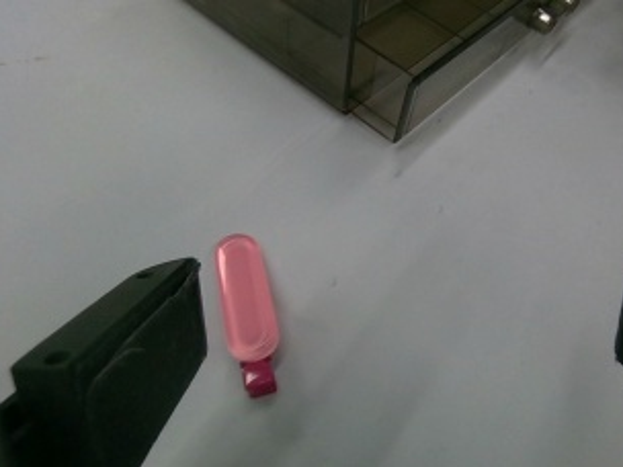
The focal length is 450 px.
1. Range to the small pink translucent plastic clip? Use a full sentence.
The z-distance from the camera to the small pink translucent plastic clip is 0.133 meters.
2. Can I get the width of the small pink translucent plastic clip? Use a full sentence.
A gripper closing on the small pink translucent plastic clip needs an opening of about 0.015 meters.
